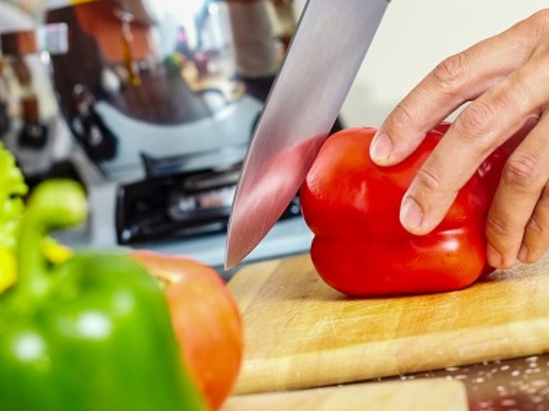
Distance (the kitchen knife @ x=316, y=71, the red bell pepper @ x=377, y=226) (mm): 90
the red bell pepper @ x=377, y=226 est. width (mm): 98
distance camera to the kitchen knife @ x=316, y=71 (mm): 906
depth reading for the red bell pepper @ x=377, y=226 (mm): 924
